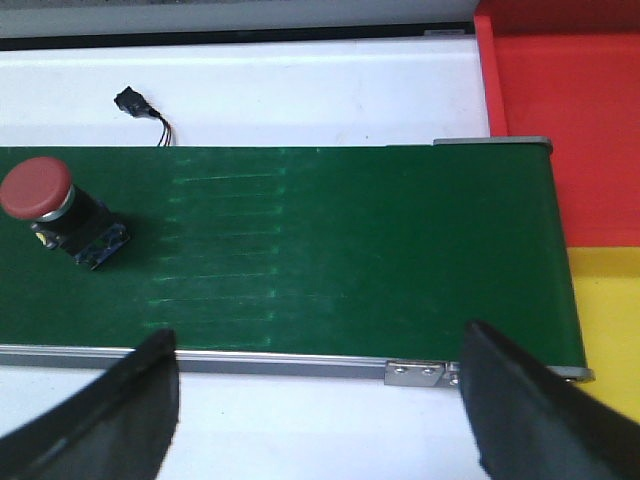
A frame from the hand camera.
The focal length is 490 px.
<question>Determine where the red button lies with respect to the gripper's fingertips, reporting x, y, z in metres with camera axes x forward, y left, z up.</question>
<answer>(0.153, 0.156, 0.053)</answer>
